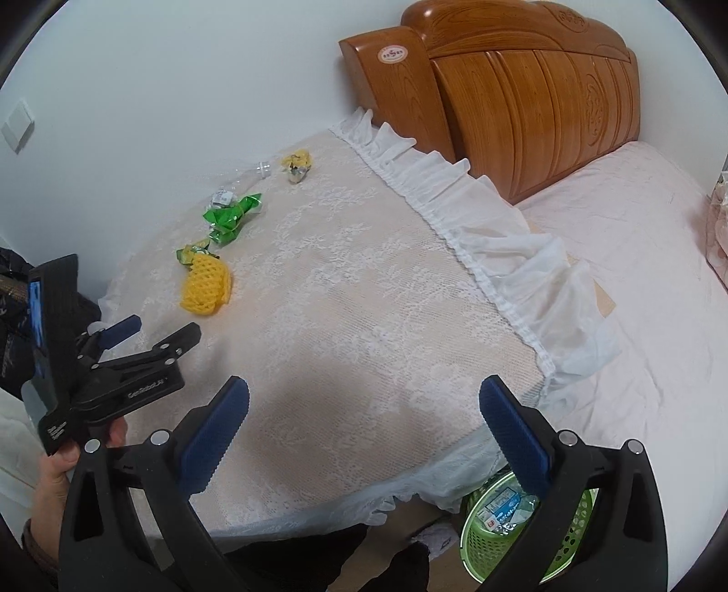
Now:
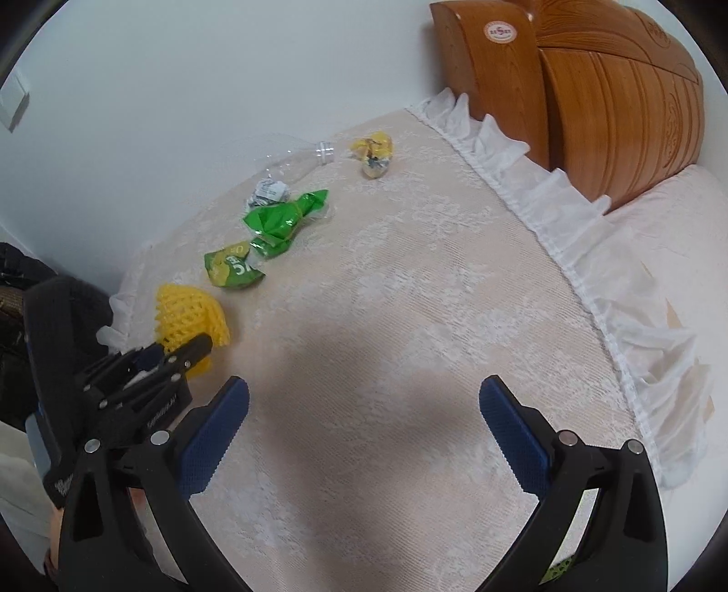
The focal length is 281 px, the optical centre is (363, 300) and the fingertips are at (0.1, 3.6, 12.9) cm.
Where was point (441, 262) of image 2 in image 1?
[334, 227]
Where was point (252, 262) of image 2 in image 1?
[211, 250]
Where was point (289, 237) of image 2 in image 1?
[235, 228]
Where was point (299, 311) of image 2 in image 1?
[241, 274]
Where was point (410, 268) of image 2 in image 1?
[312, 235]
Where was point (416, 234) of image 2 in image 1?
[319, 213]
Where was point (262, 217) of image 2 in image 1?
[216, 215]
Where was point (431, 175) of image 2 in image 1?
[336, 174]
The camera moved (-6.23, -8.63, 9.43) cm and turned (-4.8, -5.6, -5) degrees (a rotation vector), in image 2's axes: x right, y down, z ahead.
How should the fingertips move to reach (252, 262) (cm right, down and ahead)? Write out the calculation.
In image 1: (211, 250)
Lens distortion: too large to triangulate
Depth ~ 31.4 cm
Right of the camera ~ -13.1 cm
Down from the camera ~ -4.4 cm
From the fingertips = (right, down, depth) - fingertips = (-13.1, -4.4, 31.4) - (0.1, 3.6, 12.9) = (-13.2, -8.0, 18.5) cm
Between the fingers? no
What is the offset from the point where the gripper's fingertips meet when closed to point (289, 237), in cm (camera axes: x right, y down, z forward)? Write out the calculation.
In image 1: (235, 228)
Lens distortion: too large to triangulate
Depth ~ 29.0 cm
Right of the camera ~ -8.0 cm
Down from the camera ~ -6.7 cm
From the fingertips = (right, down, depth) - fingertips = (-8.0, -6.7, 29.0) - (0.1, 3.6, 12.9) = (-8.1, -10.3, 16.1) cm
Between the fingers? no
